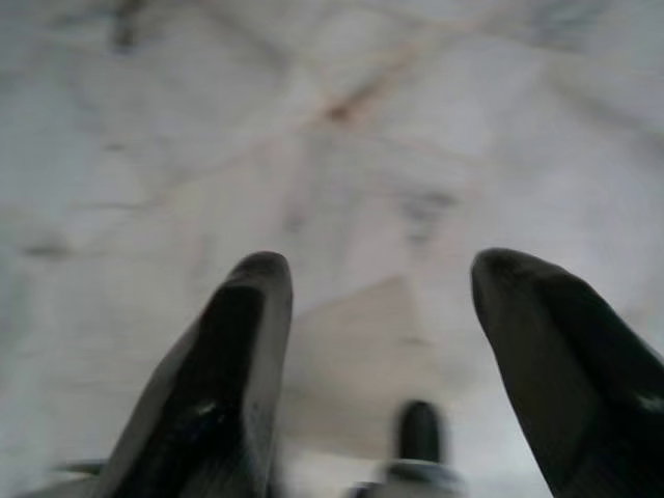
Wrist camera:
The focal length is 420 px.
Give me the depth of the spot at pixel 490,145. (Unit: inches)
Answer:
30.8 inches
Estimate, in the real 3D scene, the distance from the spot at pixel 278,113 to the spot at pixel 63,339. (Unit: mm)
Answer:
611 millimeters
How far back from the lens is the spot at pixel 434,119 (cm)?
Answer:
78.5 centimeters
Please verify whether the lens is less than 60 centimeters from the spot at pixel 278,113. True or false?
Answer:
false
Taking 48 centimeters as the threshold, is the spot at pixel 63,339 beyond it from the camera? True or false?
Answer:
true
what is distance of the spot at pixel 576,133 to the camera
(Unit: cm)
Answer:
79.9 centimeters
